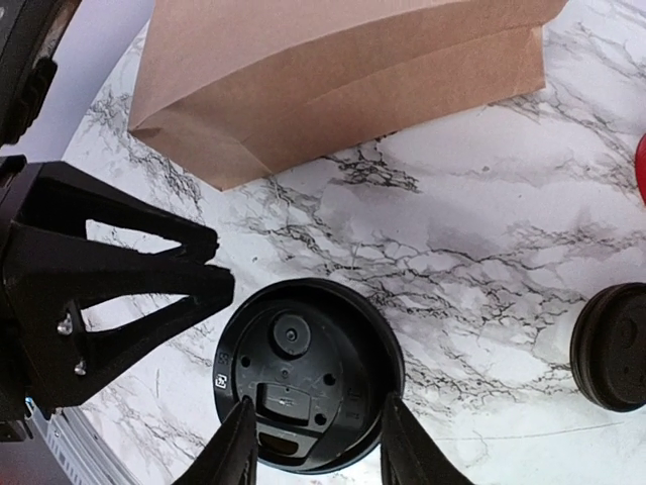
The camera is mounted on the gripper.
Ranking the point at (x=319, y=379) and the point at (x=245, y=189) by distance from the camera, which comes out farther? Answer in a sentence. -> My answer is the point at (x=245, y=189).
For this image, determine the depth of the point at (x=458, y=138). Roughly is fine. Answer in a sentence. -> The point at (x=458, y=138) sits about 25 cm away.
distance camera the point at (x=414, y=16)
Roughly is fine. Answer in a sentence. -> Its depth is about 16 cm.
